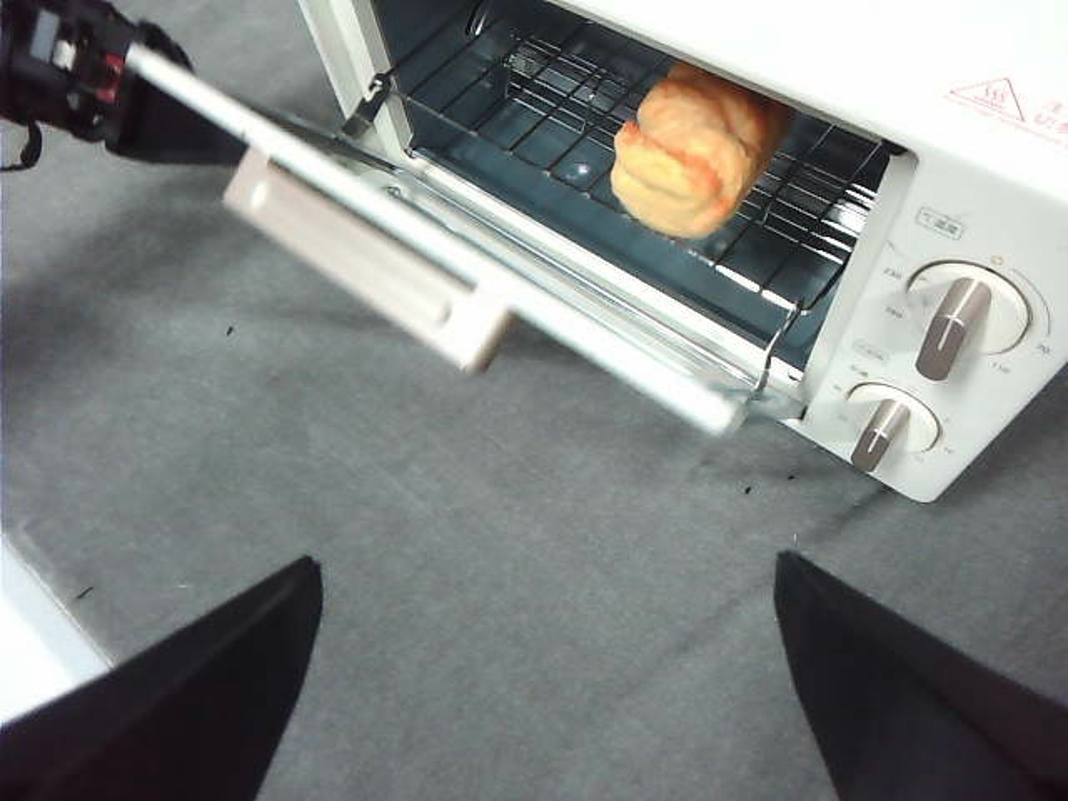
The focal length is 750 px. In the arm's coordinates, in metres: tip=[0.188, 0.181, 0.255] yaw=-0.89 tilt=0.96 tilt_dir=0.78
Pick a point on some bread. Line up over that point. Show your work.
Bread: at (703, 137)
Spot straight below the gripper: (620, 771)
Offset right in the picture ≈ 0.047 m
Offset up in the picture ≈ 0.193 m
Picture right, in the arm's axes = (cos(yaw), sin(yaw)) = (cos(-0.89), sin(-0.89)) = (0.629, -0.777)
Picture up, in the arm's axes = (-sin(yaw), cos(yaw)) = (0.777, 0.629)
Move = offset right × picture right + offset up × picture up = 0.047 × (0.629, -0.777) + 0.193 × (0.777, 0.629) = (0.180, 0.085) m
New position = tip + move = (0.188, 0.181) + (0.180, 0.085) = (0.368, 0.266) m
Distance to move = √(0.180² + 0.085²) = 0.199 m
Lined up before the move (within 0.02 m)? 0.199 ≥ 0.02, so no
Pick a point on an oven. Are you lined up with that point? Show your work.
Oven: at (876, 296)
Spot straight below the gripper: (620, 771)
Offset right in the picture ≈ 0.100 m
Offset up in the picture ≈ 0.129 m
Picture right, in the arm's axes = (cos(yaw), sin(yaw)) = (cos(-0.89), sin(-0.89)) = (0.629, -0.777)
Picture up, in the arm's axes = (-sin(yaw), cos(yaw)) = (0.777, 0.629)
Move = offset right × picture right + offset up × picture up = 0.100 × (0.629, -0.777) + 0.129 × (0.777, 0.629) = (0.163, 0.003) m
New position = tip + move = (0.188, 0.181) + (0.163, 0.003) = (0.351, 0.184) m
Distance to move = √(0.163² + 0.003²) = 0.163 m
Lined up (within 0.02 m)? 0.163 ≥ 0.02, so no
